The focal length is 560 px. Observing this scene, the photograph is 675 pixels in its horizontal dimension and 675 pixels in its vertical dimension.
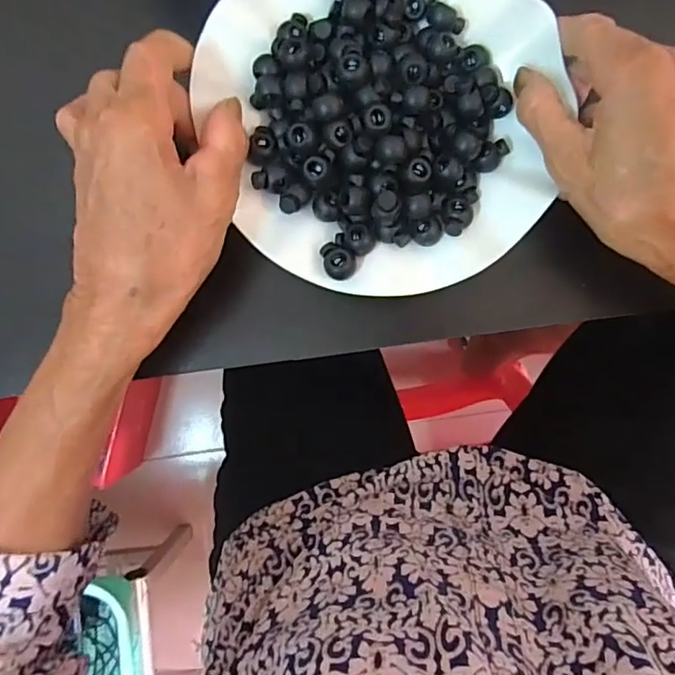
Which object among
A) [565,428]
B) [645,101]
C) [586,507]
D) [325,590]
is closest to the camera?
[645,101]

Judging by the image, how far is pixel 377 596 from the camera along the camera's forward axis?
0.971 ft

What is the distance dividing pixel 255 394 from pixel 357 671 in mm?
303

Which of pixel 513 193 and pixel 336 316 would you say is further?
pixel 336 316

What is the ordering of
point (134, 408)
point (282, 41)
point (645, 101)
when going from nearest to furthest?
point (645, 101) < point (282, 41) < point (134, 408)

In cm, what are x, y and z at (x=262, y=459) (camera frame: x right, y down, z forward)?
(-6.5, 10.7, 51.3)

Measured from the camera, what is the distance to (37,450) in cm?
25.4

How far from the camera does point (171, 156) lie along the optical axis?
0.777ft

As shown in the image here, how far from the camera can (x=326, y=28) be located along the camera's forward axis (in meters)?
0.264

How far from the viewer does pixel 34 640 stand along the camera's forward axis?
0.923ft

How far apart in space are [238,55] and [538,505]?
335mm

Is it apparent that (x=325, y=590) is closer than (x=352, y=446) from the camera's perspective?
Yes

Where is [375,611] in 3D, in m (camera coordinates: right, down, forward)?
(0.019, 0.133, 0.280)

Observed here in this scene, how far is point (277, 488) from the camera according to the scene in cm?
51.4

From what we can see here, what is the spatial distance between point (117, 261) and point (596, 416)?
0.464 metres

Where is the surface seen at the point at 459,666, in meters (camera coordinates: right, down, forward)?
(0.050, 0.131, 0.230)

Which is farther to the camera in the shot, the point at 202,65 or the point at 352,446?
the point at 352,446

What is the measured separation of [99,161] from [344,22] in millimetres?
133

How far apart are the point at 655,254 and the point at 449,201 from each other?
96 mm

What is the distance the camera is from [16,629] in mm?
273

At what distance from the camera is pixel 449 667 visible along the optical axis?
0.762 ft

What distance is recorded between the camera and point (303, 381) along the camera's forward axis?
53.7cm

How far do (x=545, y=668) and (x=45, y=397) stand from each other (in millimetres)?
248
